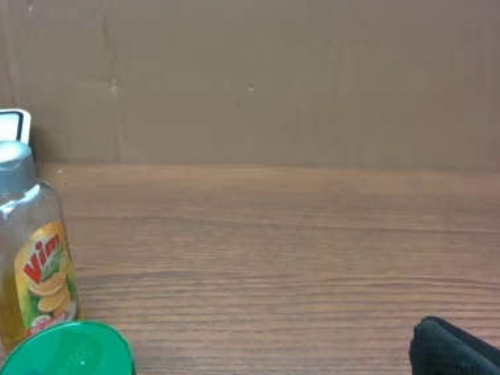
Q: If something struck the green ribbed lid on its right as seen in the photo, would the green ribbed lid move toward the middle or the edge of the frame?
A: the edge
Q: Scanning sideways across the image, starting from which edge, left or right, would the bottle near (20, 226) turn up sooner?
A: left
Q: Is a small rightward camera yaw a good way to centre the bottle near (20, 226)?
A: no
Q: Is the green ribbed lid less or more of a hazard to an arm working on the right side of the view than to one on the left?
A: less
